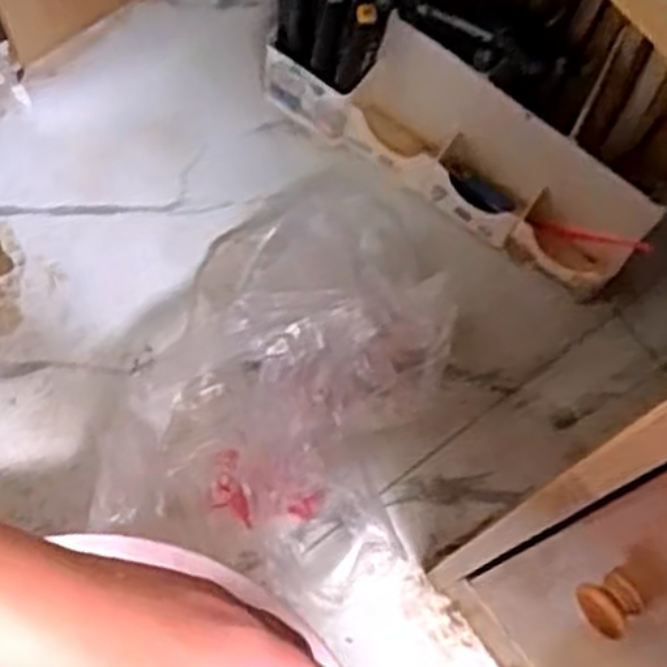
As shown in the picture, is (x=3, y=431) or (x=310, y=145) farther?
(x=310, y=145)

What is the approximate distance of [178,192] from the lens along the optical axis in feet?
2.757

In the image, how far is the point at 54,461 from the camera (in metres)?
0.754

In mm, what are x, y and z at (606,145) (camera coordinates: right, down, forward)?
(206, -142, 796)

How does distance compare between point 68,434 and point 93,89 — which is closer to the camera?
point 68,434

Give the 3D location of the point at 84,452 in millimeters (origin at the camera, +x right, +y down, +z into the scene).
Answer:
(-187, 89, 757)

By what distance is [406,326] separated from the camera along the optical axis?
74.1 cm

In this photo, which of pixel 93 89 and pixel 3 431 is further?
pixel 93 89

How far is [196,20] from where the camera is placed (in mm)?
882

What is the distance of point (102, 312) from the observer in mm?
802

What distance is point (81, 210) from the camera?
0.832 meters

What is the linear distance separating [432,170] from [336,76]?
0.105 meters

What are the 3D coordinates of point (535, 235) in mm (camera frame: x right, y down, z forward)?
(156, -75, 803)

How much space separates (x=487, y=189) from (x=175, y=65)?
0.927 feet

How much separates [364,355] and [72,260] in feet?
0.875

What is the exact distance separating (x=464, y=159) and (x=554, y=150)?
68 millimetres

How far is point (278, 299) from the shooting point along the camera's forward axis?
27.10 inches

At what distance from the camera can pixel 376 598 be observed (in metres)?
0.732

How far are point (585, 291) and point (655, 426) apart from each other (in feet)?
1.688

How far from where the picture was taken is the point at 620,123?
0.780 m

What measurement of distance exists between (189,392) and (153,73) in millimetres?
295
